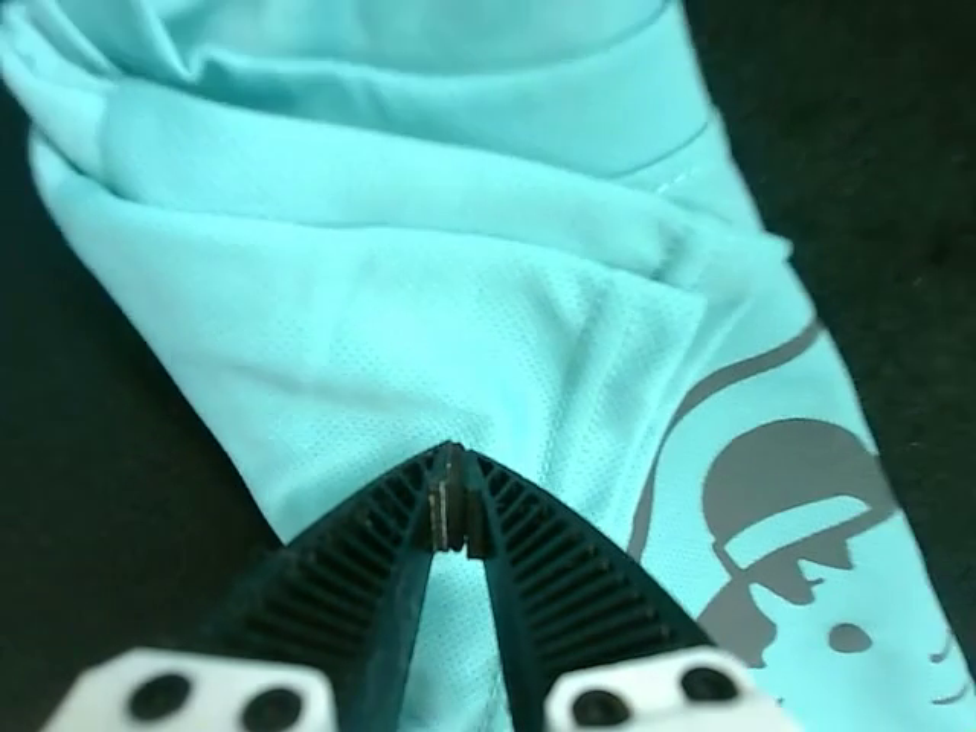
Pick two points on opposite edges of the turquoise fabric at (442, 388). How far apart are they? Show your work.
True size: about 12.1 cm
Edge pixels: (243, 478), (780, 238)
Apparent size = sqrt((780 - 243)^2 + (478 - 238)^2) = 588 px
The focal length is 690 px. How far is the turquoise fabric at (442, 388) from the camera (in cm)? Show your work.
Distance from the camera = focal length * true size / apparent size = 690 * 12.1 / 588 = 14.2 cm
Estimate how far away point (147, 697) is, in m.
0.073
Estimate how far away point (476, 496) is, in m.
0.117
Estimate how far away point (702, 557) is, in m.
0.159
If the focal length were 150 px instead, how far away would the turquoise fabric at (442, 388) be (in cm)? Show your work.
Distance from the camera = focal length * true size / apparent size = 150 * 12.1 / 588 = 3.1 cm
